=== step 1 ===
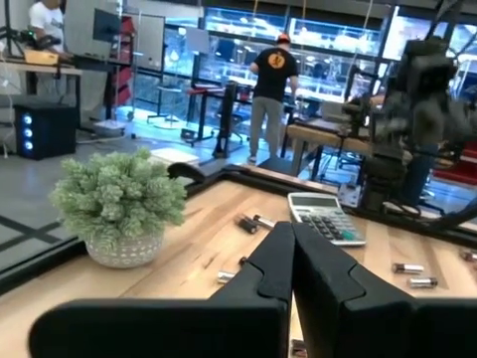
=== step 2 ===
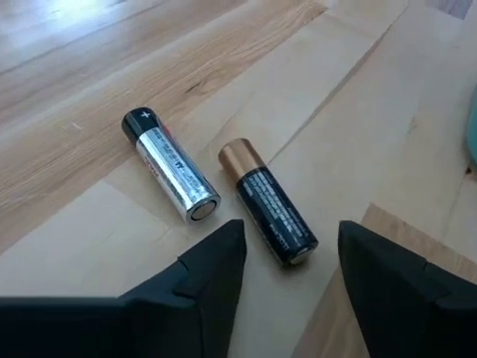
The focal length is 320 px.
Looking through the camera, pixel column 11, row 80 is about 0.14 m away.
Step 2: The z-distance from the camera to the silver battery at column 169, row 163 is 0.11 m.
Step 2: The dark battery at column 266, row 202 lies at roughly 0.11 m from the camera.
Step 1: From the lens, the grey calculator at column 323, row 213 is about 0.65 m away.
